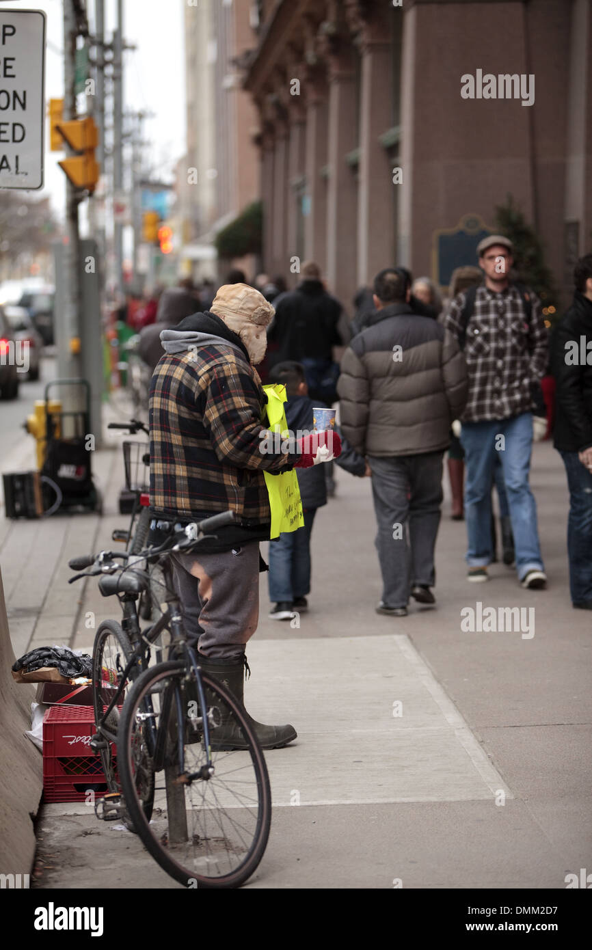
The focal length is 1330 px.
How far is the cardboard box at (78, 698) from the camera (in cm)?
575.8
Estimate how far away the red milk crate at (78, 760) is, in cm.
523.4
